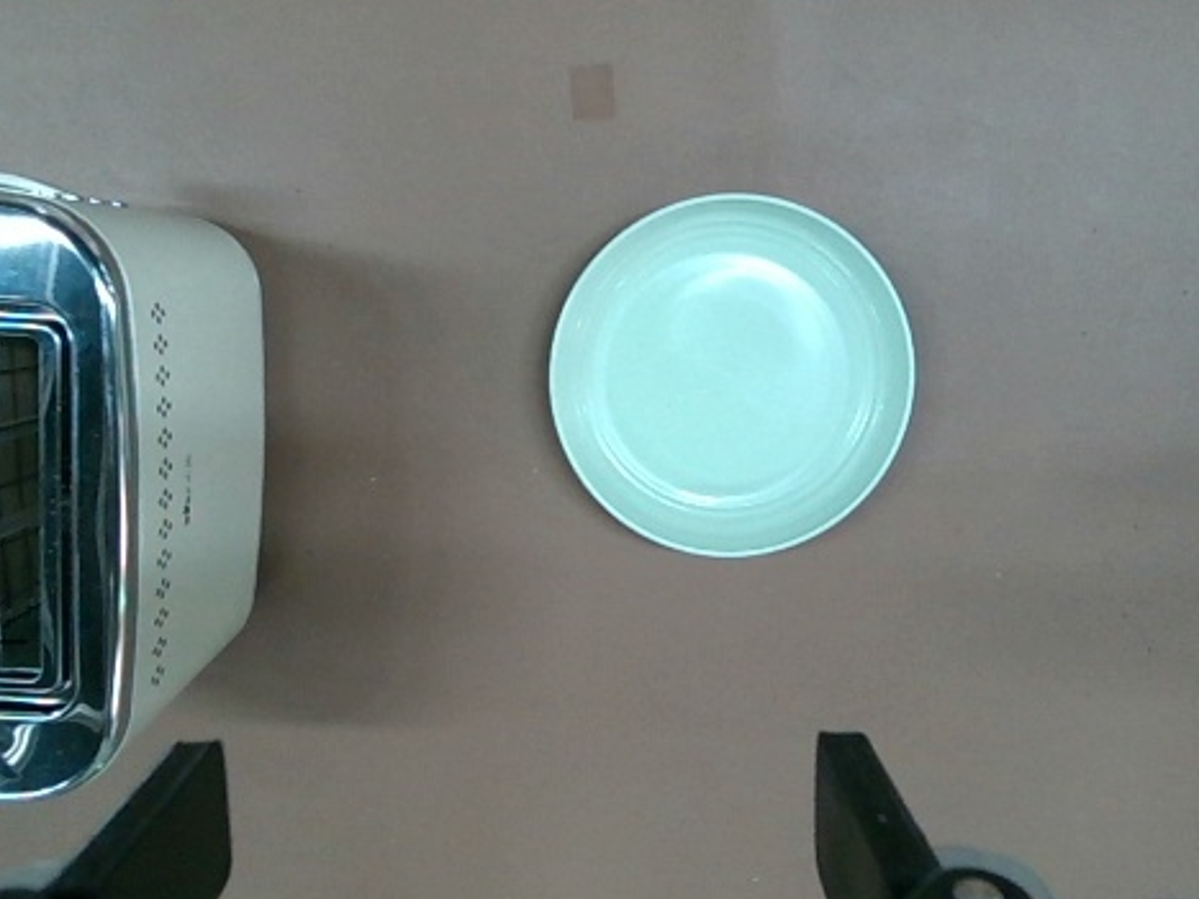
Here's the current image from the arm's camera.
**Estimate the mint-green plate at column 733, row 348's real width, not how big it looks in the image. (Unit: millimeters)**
Around 199 mm across.

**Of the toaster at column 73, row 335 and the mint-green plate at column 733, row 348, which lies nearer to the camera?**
The toaster is nearer.

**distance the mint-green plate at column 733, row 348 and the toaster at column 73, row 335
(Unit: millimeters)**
That's roughly 329 mm.

